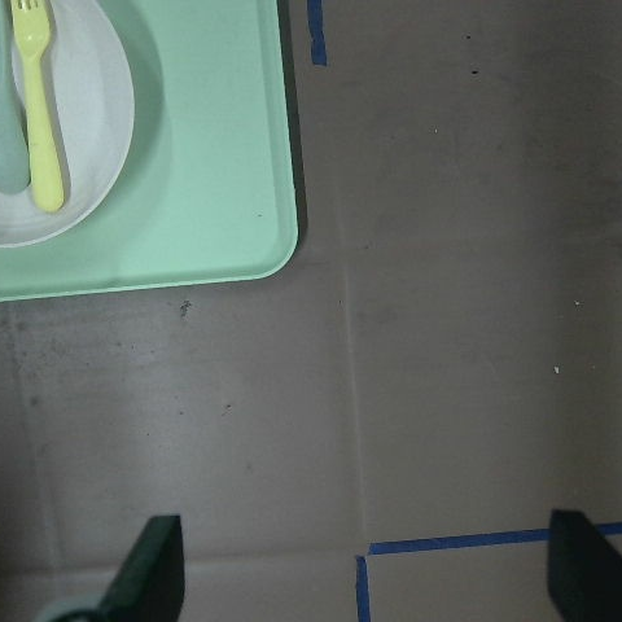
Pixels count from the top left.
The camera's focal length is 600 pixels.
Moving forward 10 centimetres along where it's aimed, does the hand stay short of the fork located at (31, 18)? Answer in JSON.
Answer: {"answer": true}
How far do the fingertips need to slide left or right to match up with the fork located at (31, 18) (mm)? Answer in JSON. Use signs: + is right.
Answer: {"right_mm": -208}
